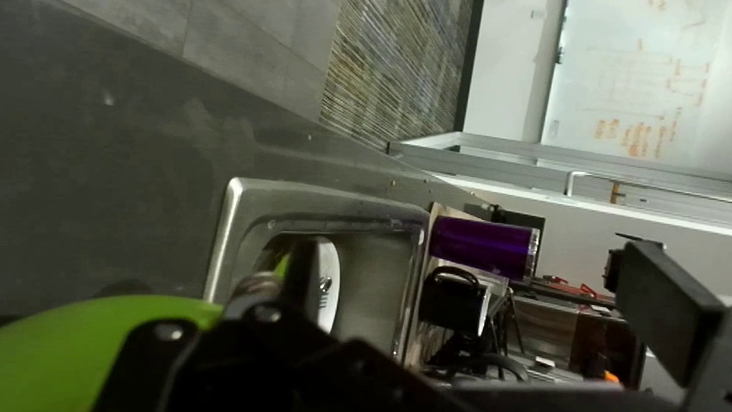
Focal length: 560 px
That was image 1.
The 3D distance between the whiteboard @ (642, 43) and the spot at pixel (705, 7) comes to 0.52 metres.
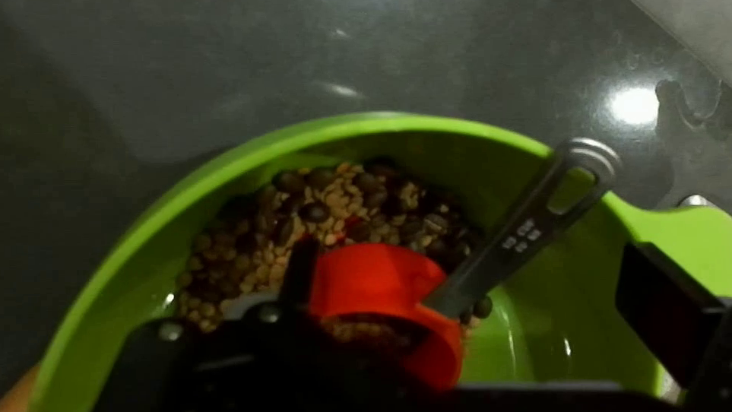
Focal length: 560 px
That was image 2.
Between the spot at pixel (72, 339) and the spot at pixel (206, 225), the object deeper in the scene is the spot at pixel (206, 225).
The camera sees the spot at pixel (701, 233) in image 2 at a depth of 0.18 metres.
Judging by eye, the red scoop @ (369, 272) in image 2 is 0.19 metres from the camera.
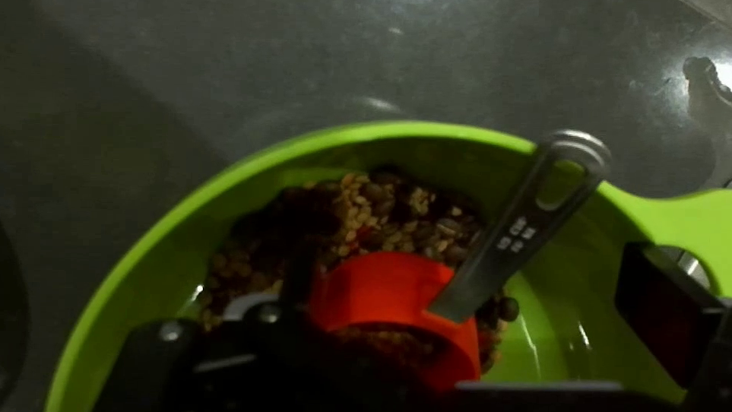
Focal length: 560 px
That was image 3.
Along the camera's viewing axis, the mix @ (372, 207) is 0.21 metres out.
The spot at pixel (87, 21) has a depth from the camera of 0.20 metres.
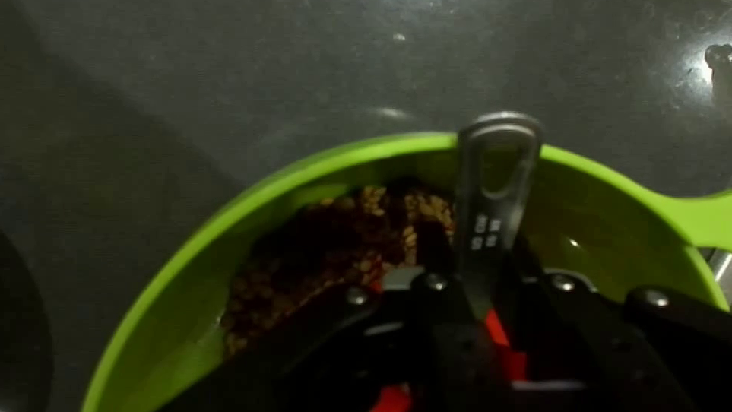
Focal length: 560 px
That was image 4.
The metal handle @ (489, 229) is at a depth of 0.14 metres.
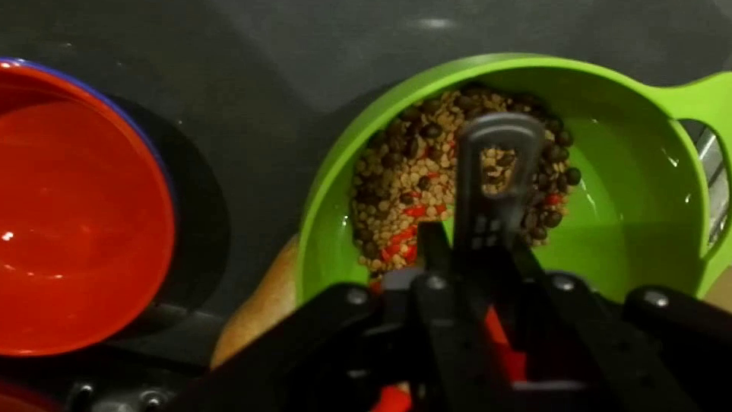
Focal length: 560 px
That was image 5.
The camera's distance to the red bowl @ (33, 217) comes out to 0.30 metres.
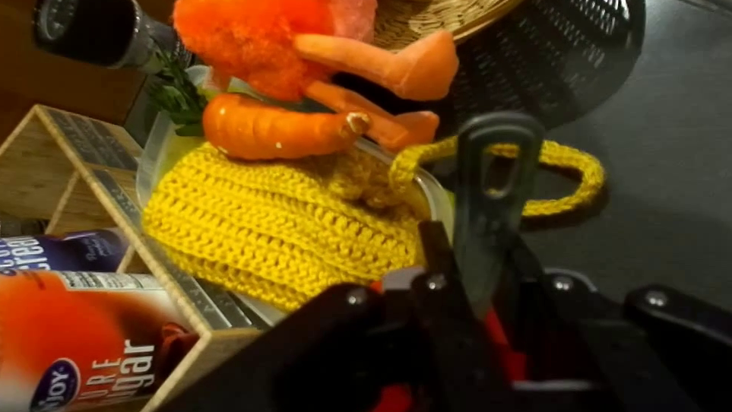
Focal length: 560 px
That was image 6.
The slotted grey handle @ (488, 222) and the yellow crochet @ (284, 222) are 0.18 metres apart.
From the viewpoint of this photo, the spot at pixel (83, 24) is 0.35 metres away.
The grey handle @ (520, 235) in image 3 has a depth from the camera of 0.15 metres.
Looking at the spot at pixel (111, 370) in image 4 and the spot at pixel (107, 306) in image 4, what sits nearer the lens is the spot at pixel (111, 370) in image 4.
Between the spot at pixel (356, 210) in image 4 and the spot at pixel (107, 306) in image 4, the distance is 0.11 metres.
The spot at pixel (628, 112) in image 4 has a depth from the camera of 0.23 metres.
